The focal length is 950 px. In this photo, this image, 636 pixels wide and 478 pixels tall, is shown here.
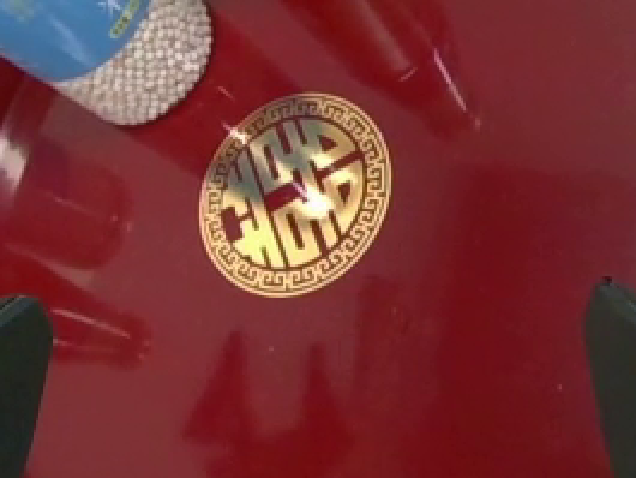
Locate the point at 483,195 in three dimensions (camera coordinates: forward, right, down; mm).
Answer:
(280, 49, -13)

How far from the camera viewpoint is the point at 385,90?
306 millimetres

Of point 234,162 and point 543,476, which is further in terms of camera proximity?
point 234,162

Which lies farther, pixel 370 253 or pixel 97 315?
pixel 97 315

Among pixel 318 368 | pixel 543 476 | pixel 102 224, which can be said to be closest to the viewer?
pixel 543 476

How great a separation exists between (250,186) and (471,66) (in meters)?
0.083

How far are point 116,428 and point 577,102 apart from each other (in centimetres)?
18.0

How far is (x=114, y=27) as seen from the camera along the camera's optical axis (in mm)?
299

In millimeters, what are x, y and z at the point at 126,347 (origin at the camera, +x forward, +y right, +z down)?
(323, -64, 36)

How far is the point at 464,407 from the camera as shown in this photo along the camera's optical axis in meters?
0.266

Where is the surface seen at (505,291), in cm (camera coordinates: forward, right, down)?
(26.9, 5.3, 1.5)

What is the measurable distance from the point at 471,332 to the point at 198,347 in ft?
0.302

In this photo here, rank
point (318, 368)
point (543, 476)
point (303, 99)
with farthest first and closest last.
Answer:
1. point (303, 99)
2. point (318, 368)
3. point (543, 476)

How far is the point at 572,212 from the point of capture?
266mm

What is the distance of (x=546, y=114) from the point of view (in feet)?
0.913

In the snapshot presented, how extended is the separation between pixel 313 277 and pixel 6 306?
0.549 ft

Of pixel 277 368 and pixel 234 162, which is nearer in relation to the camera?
pixel 277 368

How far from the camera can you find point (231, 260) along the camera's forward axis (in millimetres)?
313

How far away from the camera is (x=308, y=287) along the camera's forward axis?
11.74 inches

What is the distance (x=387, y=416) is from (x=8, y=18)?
0.161m

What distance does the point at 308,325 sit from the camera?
295mm

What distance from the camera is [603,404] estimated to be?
141 millimetres

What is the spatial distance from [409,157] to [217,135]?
0.073 metres
